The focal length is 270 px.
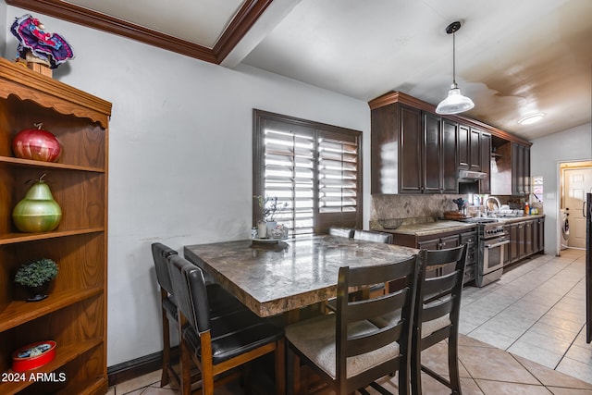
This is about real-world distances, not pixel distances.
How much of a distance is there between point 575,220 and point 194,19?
9007 millimetres

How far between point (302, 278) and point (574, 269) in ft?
19.6

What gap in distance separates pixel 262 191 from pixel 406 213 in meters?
2.45

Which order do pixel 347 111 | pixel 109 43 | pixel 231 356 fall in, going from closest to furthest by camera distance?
pixel 231 356
pixel 109 43
pixel 347 111

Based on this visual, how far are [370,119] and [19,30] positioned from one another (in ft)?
10.4

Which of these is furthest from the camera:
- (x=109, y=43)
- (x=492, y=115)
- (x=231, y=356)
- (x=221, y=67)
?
(x=492, y=115)

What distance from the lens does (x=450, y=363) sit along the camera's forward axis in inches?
62.6

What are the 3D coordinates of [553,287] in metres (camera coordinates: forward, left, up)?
(3.77, -3.61, -1.26)

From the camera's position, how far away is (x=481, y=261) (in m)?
3.72

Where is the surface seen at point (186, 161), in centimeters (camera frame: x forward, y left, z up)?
(212, 87, 29)

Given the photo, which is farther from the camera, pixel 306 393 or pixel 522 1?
pixel 522 1

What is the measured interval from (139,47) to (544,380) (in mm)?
3687

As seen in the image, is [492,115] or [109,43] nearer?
[109,43]

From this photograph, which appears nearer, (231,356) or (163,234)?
(231,356)

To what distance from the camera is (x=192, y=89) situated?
2.17 meters

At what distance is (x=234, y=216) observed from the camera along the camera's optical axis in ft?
7.73

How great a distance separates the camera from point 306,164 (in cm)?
278

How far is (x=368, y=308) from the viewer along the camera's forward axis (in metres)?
1.09

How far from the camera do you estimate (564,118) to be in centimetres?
493

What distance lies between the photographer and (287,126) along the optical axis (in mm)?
2662

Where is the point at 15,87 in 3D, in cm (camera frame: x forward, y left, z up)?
(123, 129, 51)

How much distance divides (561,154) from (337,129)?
18.8 ft

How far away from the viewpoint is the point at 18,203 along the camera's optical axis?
1.42 m
